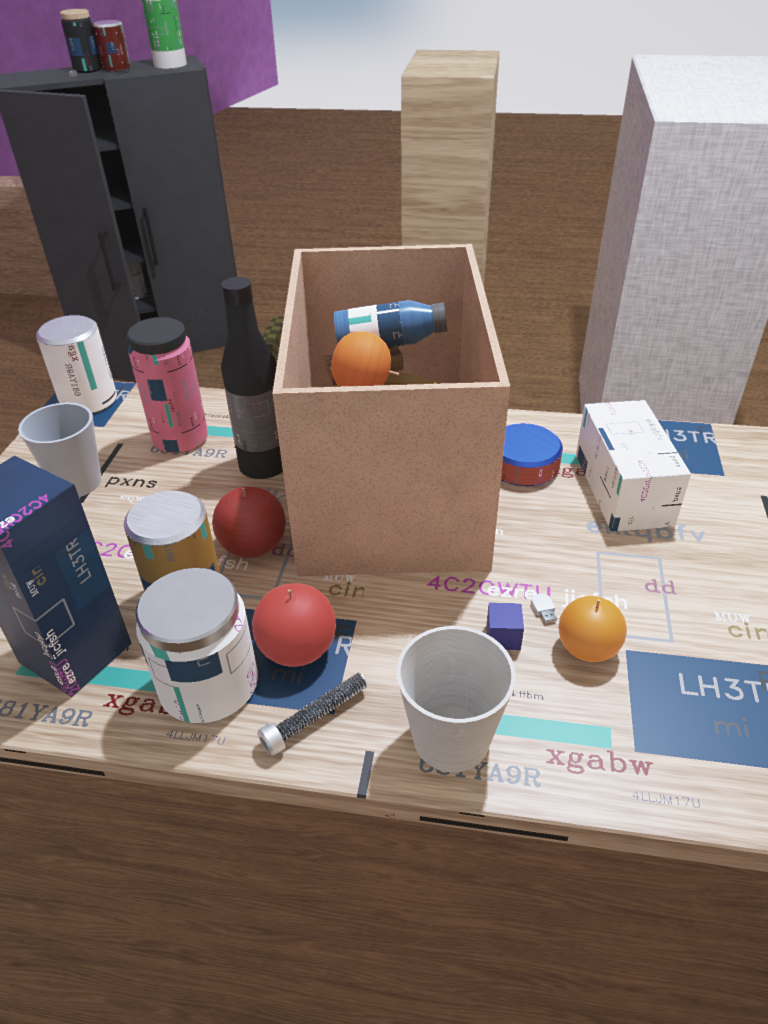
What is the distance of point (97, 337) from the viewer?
994mm

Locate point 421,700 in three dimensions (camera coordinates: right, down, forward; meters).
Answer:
(0.031, 0.158, 0.656)

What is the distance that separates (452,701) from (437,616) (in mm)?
106

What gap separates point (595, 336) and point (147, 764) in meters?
1.762

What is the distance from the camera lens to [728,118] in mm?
1437

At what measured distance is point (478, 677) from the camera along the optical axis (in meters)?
0.646

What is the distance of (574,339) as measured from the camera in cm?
261.3

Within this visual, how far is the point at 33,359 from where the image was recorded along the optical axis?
2.586 meters

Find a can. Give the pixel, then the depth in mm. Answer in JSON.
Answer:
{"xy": [530, 455], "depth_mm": 891}

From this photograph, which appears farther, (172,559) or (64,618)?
(172,559)

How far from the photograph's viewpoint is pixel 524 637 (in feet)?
2.417

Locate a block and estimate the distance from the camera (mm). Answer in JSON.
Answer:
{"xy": [506, 624], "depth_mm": 709}

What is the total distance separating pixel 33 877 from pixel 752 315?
1.739m

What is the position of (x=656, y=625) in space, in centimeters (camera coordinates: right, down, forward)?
(25.9, 10.8, 74.4)

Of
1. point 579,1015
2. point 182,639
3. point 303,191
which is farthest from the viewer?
point 303,191

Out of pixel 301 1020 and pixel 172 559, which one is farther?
pixel 301 1020

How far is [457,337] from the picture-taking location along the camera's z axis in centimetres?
95.4

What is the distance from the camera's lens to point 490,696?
0.641 m

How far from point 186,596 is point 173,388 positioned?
0.350 m
